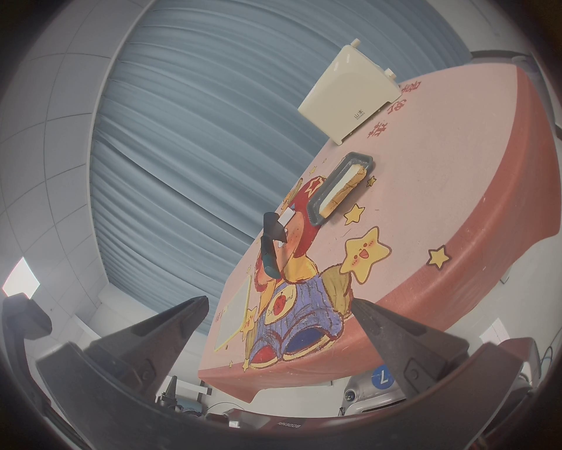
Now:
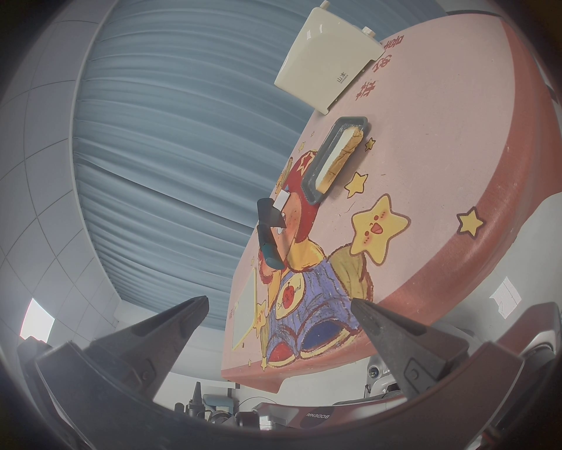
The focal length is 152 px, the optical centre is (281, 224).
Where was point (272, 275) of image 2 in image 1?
[267, 284]
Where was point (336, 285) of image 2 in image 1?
[324, 297]
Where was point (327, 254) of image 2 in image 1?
[320, 270]
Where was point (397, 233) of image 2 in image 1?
[380, 260]
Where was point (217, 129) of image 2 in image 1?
[235, 138]
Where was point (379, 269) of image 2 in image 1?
[360, 287]
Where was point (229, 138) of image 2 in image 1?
[245, 148]
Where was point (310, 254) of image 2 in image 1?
[305, 269]
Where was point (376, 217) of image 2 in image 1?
[365, 244]
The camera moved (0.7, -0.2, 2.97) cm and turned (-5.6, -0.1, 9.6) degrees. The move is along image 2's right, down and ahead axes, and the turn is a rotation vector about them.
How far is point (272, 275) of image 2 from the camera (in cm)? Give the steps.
Same point in image 1: (267, 284)
Lens distortion: small
Corrected for the turn = (267, 284) rotated by (5.6, 0.1, -9.6) degrees = (276, 269)
Disparity in y = 269 − 275 = -6 px, too small to triangulate
Depth ≈ 31.9 cm
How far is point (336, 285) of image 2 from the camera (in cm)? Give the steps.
Same point in image 1: (324, 297)
Lens distortion: too large to triangulate
Depth ≈ 14.9 cm
